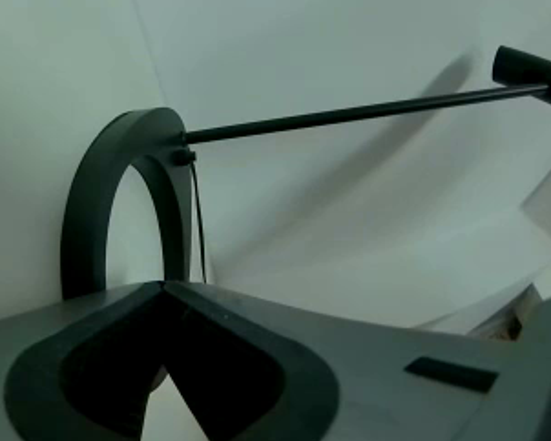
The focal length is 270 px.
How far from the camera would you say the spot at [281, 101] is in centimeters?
28.2 cm

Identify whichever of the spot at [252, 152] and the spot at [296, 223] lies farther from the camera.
the spot at [296, 223]

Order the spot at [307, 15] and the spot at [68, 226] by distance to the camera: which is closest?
the spot at [68, 226]

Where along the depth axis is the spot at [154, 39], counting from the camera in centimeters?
19.8 cm

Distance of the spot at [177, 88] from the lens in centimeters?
24.1 cm

